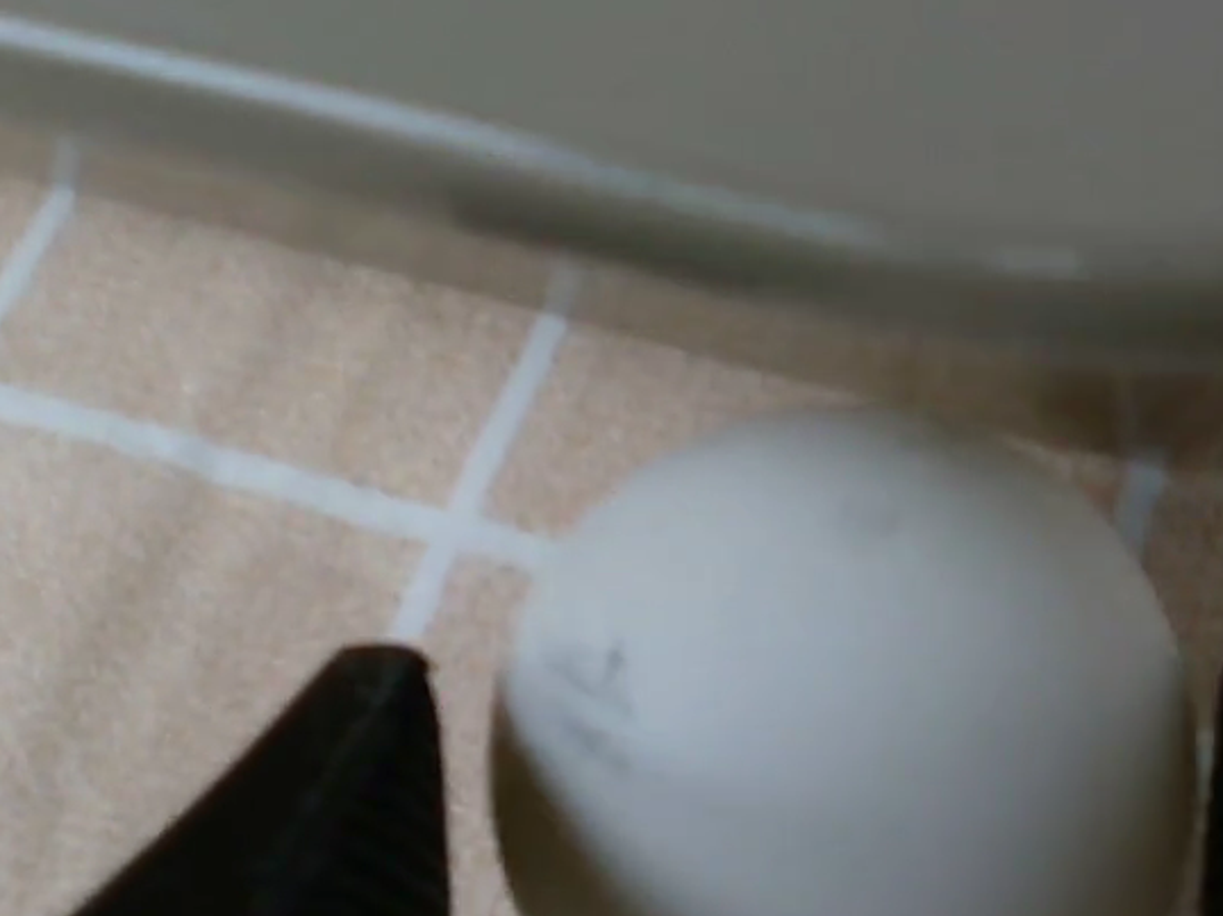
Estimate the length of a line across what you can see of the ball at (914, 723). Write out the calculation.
True size ~ 3.6 cm
Opposite edges: (496, 723), (1192, 723)
Size in pixels = 1192 - 496 = 696 px
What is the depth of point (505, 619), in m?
0.145
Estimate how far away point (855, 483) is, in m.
0.108
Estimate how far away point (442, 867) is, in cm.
11.7
